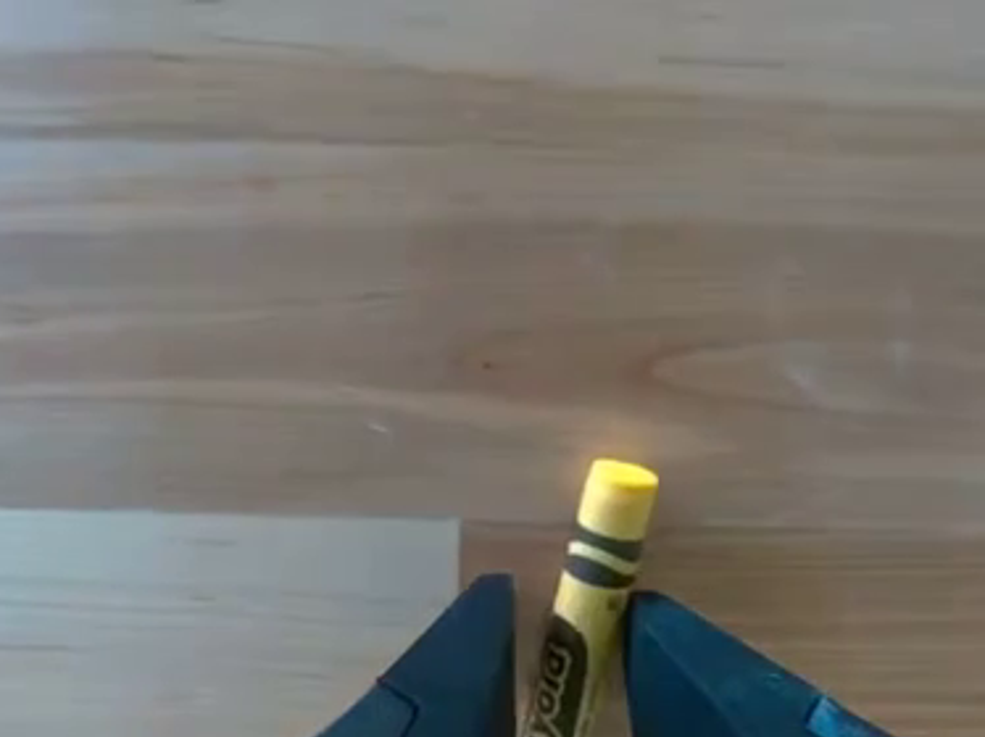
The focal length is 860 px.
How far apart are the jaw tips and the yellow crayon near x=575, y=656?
0.005 meters
